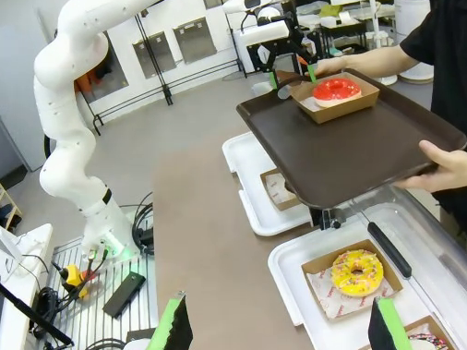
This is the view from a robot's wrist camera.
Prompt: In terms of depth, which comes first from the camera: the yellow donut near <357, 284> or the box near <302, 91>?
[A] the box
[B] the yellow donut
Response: [B]

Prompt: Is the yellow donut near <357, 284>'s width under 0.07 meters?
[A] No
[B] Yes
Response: [A]

